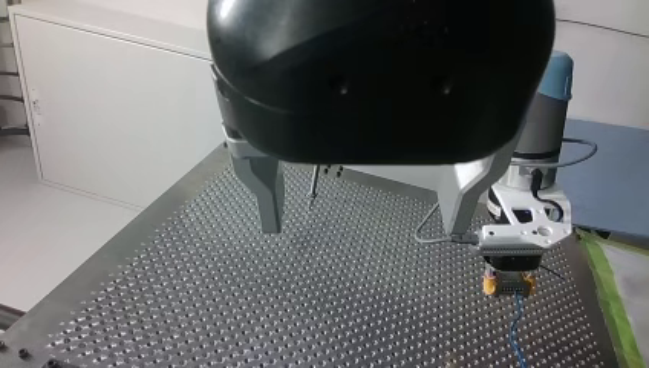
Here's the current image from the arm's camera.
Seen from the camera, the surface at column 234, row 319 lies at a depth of 25.0 in.
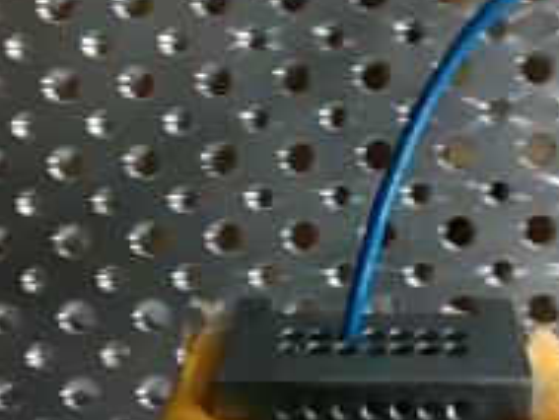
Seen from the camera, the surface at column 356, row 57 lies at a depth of 8.8 in.
